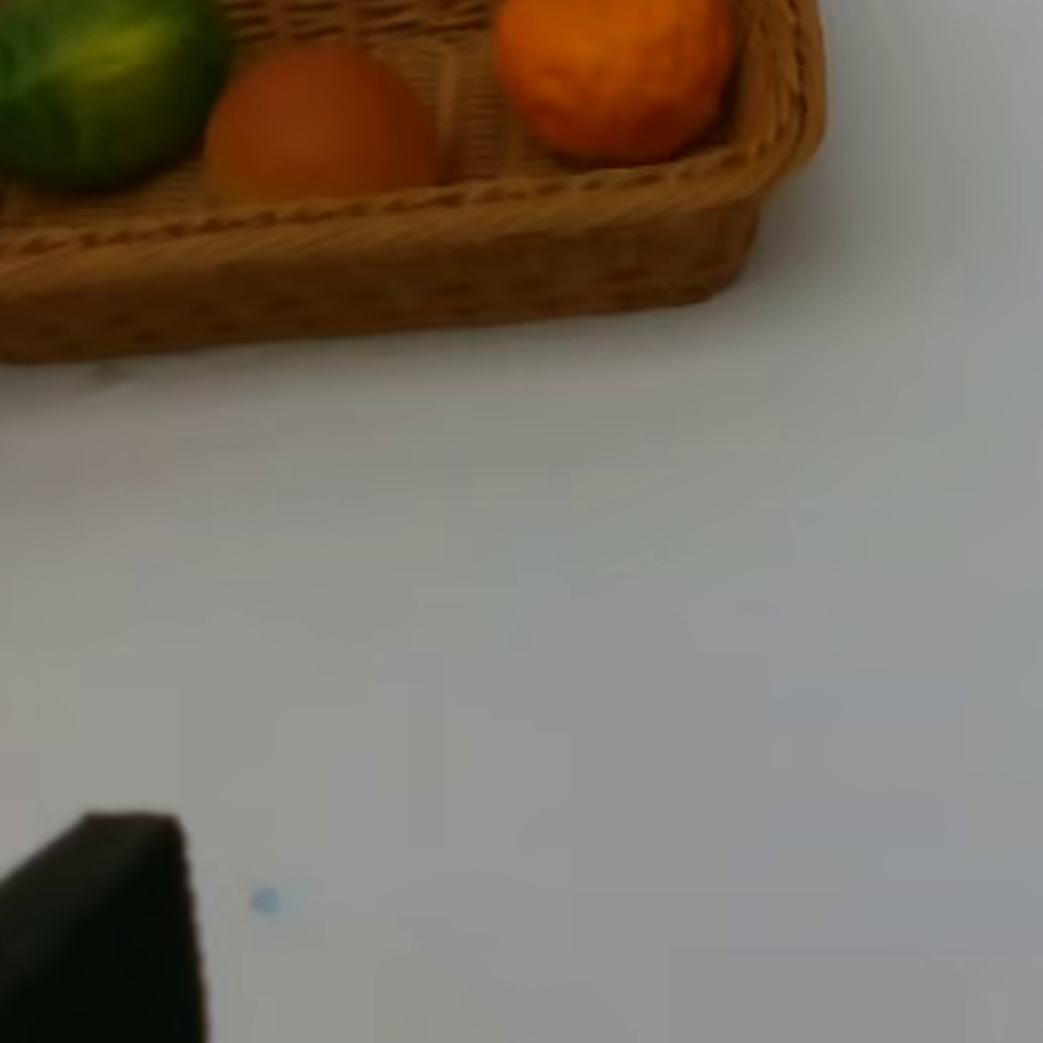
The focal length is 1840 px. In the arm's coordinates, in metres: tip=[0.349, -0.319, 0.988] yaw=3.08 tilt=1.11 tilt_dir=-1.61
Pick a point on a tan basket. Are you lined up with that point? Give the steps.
Tan basket: at (311, 274)
Spot straight below the gripper: below the picture
Gap right in the picture ~ -0.147 m
Gap up in the picture ~ 0.327 m
Picture right, in the arm's axes = (cos(yaw), sin(yaw)) = (cos(3.08), sin(3.08)) = (-0.998, 0.062)
Picture up, in the arm's axes = (-sin(yaw), cos(yaw)) = (-0.062, -0.998)
Move = gap right * picture right + gap up * picture up = -0.147 * (-0.998, 0.062) + 0.327 * (-0.062, -0.998) = (0.126, -0.335) m
Target = tip + move = (0.349, -0.319) + (0.126, -0.335) = (0.475, -0.654) m
Length of the move = sqrt(0.126**2 + (-0.335)**2) = 0.358 m
Lined up (within 0.02 m)? 0.358 >= 0.02, so no
